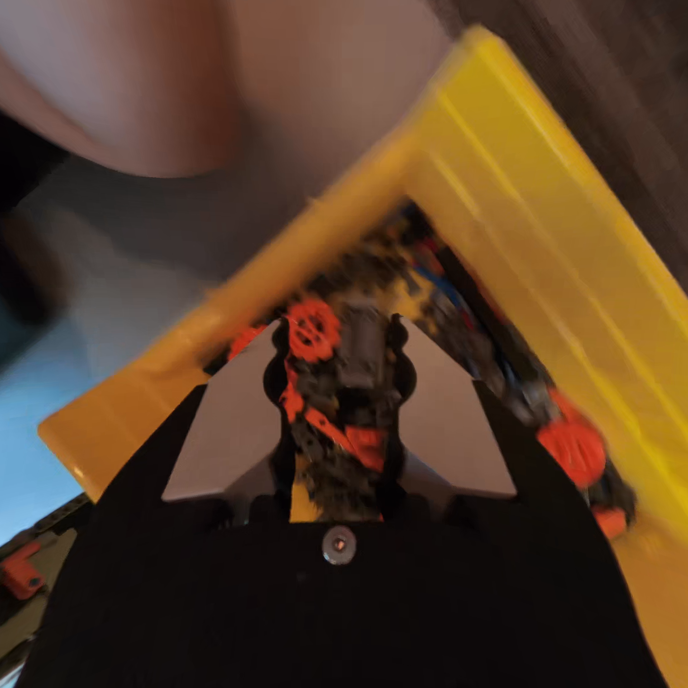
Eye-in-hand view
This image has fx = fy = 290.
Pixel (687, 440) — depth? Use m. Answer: About 0.123 m
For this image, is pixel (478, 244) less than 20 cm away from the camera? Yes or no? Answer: Yes
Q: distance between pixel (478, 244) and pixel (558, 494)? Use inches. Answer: About 5.2 in
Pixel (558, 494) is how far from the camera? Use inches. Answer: About 2.4 in
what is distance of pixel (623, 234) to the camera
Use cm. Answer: About 9.3 cm
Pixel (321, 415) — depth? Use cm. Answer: About 19.1 cm
